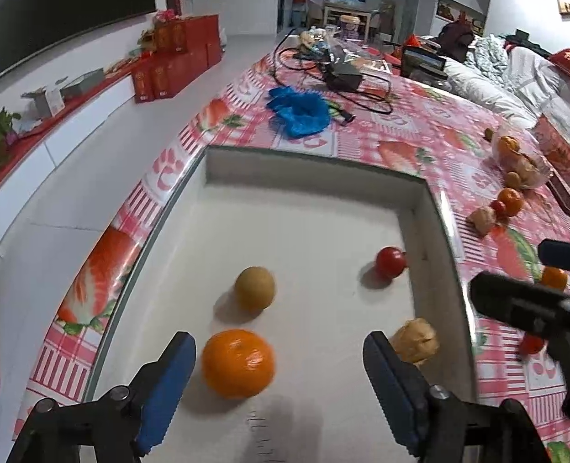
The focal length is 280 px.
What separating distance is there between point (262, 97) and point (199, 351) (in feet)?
1.293

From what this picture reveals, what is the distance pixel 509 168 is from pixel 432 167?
6.50 inches

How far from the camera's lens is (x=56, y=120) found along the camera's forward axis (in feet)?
3.473

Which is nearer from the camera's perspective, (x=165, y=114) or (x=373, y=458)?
(x=373, y=458)

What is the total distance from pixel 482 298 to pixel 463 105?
68.3 centimetres

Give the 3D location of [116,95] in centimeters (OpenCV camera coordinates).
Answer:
(-115.0, -98.9, 153.8)

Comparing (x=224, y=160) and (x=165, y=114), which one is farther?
(x=165, y=114)

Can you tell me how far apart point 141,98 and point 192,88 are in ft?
1.363

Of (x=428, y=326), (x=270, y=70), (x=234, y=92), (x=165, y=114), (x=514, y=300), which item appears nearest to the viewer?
(x=514, y=300)

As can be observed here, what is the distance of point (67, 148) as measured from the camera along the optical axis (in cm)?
119.3

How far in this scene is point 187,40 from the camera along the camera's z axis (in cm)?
181.2

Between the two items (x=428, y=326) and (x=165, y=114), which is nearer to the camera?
(x=428, y=326)

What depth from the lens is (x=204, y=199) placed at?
0.242 metres

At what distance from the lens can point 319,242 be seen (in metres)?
0.216

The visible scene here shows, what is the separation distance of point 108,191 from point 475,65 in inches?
117.79

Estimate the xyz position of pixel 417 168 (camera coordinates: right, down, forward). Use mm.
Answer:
(160, -80, 310)

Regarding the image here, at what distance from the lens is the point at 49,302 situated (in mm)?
702

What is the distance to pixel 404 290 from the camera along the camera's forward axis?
19.1cm

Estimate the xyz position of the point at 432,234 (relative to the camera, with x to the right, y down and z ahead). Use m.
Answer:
(0.121, -0.001, 0.207)

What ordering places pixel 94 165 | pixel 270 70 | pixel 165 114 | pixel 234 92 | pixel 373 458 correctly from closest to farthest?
pixel 373 458 < pixel 234 92 < pixel 270 70 < pixel 94 165 < pixel 165 114

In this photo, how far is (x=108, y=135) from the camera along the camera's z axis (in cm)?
141.6

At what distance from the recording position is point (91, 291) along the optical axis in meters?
0.153

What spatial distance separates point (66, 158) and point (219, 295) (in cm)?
170.9
